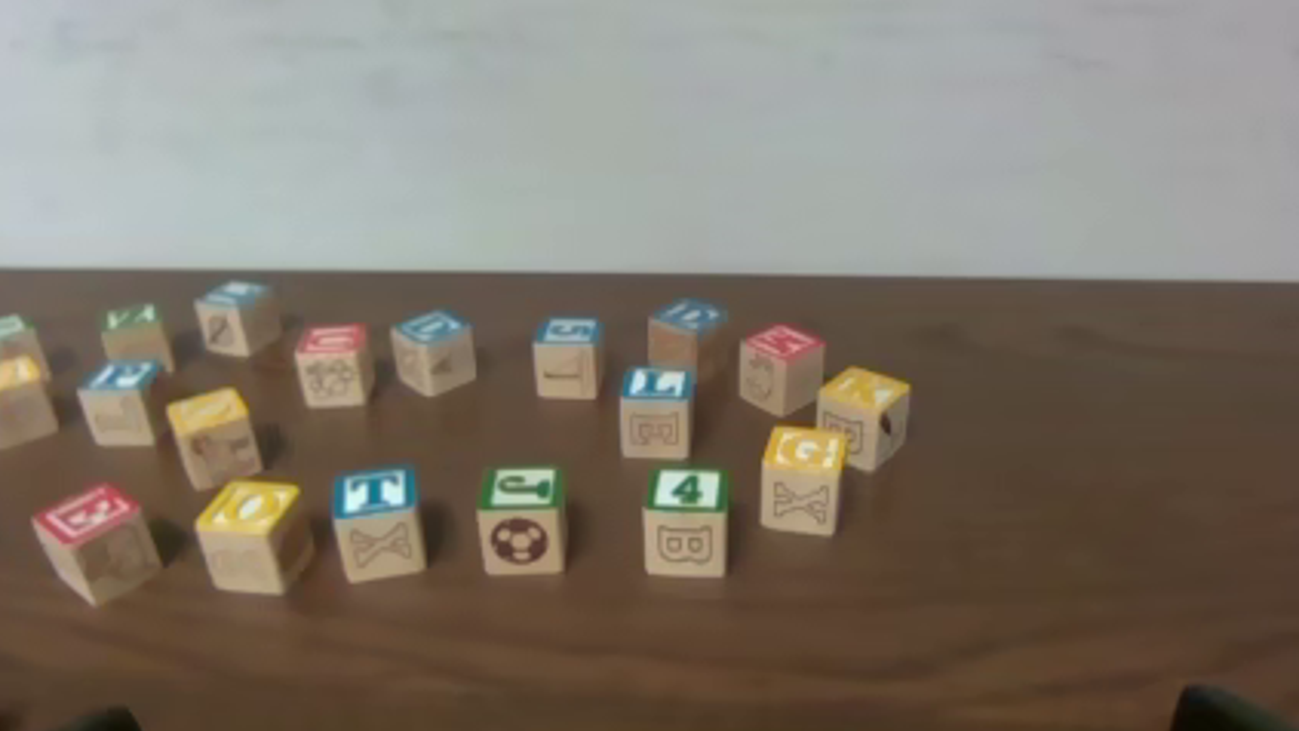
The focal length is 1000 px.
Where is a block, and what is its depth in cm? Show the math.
Pixel: (90, 529)
Edge pixels: (75, 495), (123, 591)
Size in the image = √((123 - 75)² + (591 - 495)²) = 107 px
Actual size ≈ 4.0 cm
Depth = focal length · actual size / size in the image = 1000 · 4.0 / 107 = 37.4 cm
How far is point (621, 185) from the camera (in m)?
0.59
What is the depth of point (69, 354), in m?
0.55
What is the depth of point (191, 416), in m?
0.42
